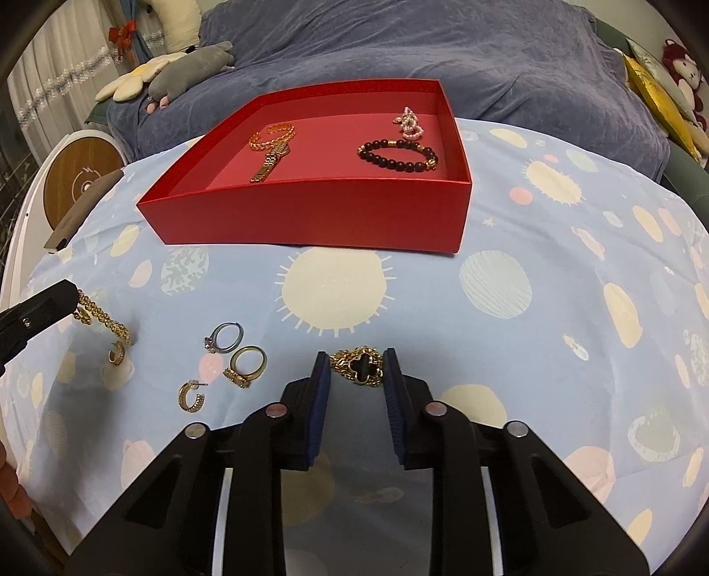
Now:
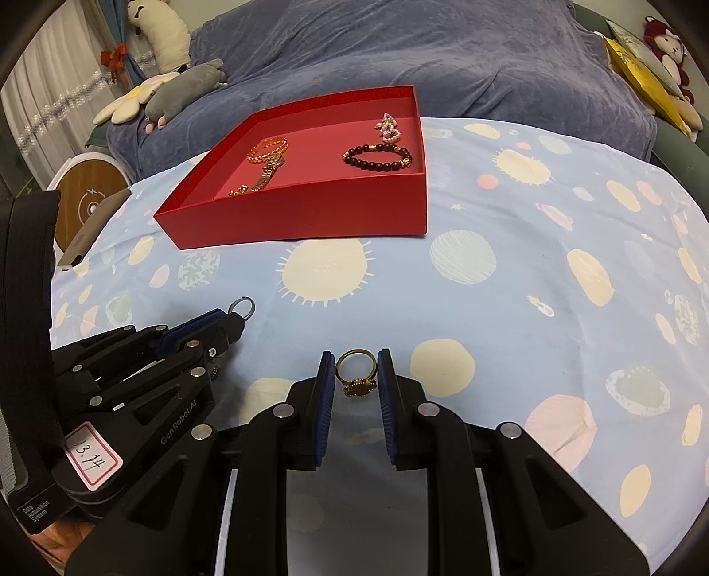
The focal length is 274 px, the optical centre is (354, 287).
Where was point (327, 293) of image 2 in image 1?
[338, 320]
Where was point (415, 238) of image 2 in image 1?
[443, 257]
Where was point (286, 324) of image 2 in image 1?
[285, 354]
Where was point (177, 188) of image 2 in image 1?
[167, 173]
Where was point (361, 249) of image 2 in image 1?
[379, 264]
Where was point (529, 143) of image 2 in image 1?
[557, 156]
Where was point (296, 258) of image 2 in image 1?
[300, 269]
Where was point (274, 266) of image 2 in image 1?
[272, 277]
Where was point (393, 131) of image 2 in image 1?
[415, 127]
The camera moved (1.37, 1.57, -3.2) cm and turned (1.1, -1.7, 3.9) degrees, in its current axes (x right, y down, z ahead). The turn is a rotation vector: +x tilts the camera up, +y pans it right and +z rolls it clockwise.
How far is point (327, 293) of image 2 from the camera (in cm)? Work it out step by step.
Same point in image 1: (338, 320)
Lens distortion: small
Without the rotation = (338, 320) rotated by (-1.1, 1.7, -3.9) degrees = (349, 326)
Disparity in y = 326 - 293 = 33 px
Pixels from centre = 326 - 287 = 39 px
Depth = (focal length × move down - pixels from centre × move ahead) / disparity = (274 × 1.57 - 39 × (-3.2)) / 33 = (430.18 - (-124.8)) / 33 = 554.98 / 33 = 16.8 cm
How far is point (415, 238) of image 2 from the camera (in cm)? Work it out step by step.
Same point in image 1: (443, 257)
Lens distortion: small
Without the rotation = (443, 257) rotated by (-1.1, 1.7, -3.9) degrees = (450, 256)
Disparity in x = 450 - 415 = 35 px
Pixels from centre = 450 - 354 = 96 px
Depth = (focal length × move right - pixels from centre × move ahead) / disparity = (274 × 1.37 - 96 × (-3.2)) / 35 = (375.38 - (-307.2)) / 35 = 682.58 / 35 = 19.5 cm
